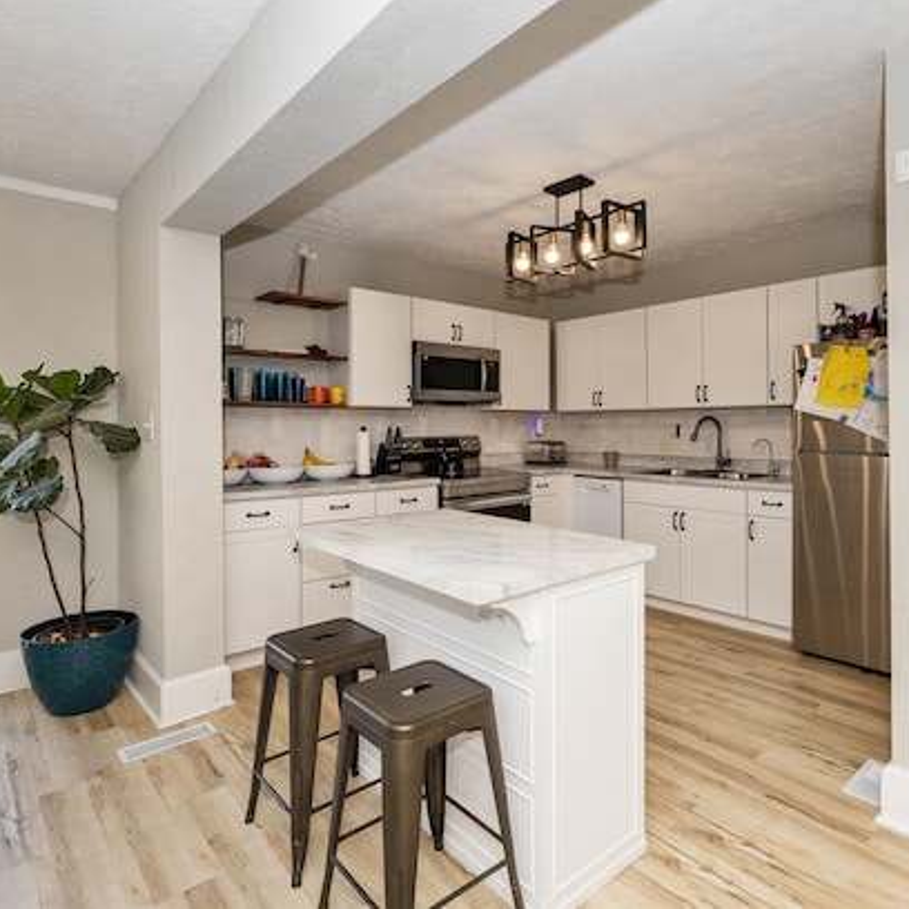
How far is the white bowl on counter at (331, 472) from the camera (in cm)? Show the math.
Opposite edges: (303, 472), (354, 470)
Real size: about 31.5 cm
Size in pixels = sqrt((354 - 303)^2 + (472 - 470)^2) = 51 px
Focal length: about 620 px
Depth = focal length * real size / size in pixels = 620 * 31.5 / 51 = 382.9 cm
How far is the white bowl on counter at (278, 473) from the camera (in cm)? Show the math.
Opposite edges: (248, 475), (303, 472)
Real size: about 32.4 cm
Size in pixels = sqrt((303 - 248)^2 + (475 - 472)^2) = 55 px
Depth = focal length * real size / size in pixels = 620 * 32.4 / 55 = 365.2 cm
